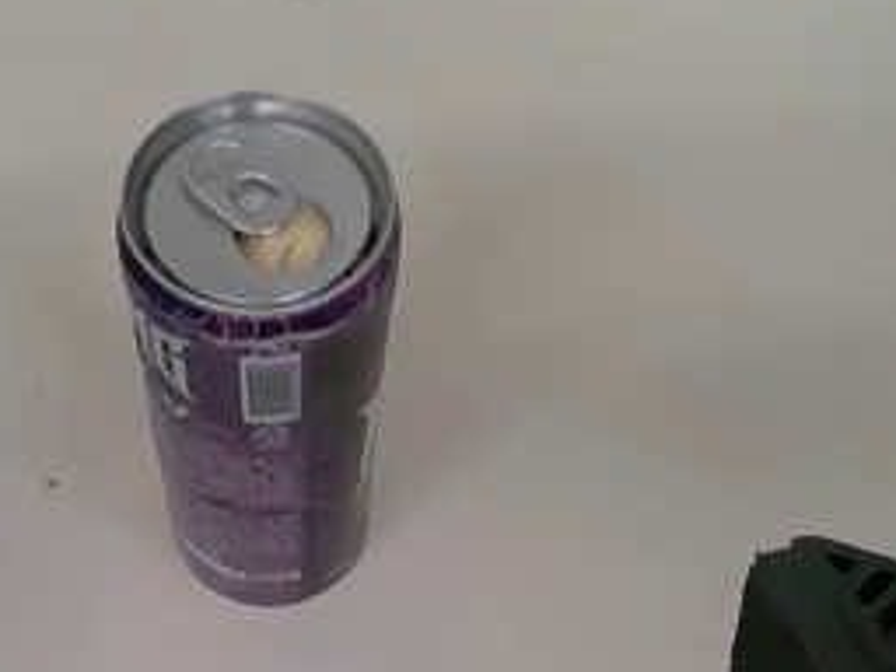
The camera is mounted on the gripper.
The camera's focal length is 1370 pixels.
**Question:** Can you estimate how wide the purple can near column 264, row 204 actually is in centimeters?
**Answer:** 5.1

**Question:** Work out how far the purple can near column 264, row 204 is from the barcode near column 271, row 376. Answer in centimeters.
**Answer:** 3.4

